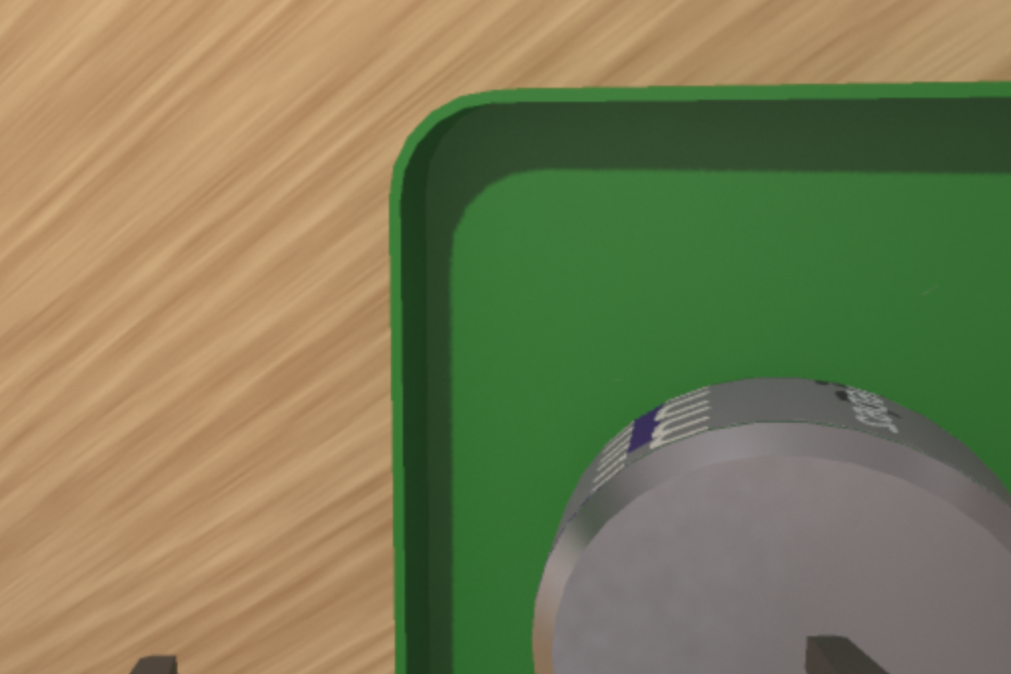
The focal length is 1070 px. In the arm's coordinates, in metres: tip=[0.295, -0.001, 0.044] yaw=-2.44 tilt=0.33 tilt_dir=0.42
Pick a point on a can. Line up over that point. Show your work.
Can: at (794, 553)
Spot straight below the gripper: (603, 373)
Error right in the image ≈ 0.032 m
Error up in the image ≈ -0.018 m
Image right, in the arm's axes = (cos(yaw), sin(yaw)) = (cos(-2.44), sin(-2.44)) = (-0.764, -0.645)
Image up, in the arm's axes = (-sin(yaw), cos(yaw)) = (0.645, -0.764)
Move = error right · image right + error up · image up = 0.032 · (-0.764, -0.645) + (-0.018) · (0.645, -0.764) = (-0.036, -0.007) m
Goal = tip + move = (0.295, -0.001) + (-0.036, -0.007) = (0.259, -0.008) m
Distance to move = √((-0.036)² + (-0.007)²) = 0.037 m
Lined up before the move (within 0.02 m)? 0.037 ≥ 0.02, so no
